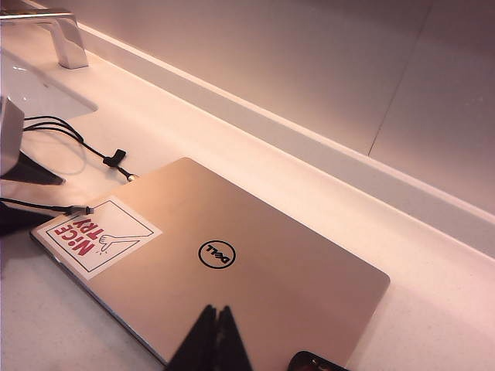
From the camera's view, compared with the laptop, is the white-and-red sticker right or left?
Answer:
Left.
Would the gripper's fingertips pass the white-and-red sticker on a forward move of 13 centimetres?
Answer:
Nope.
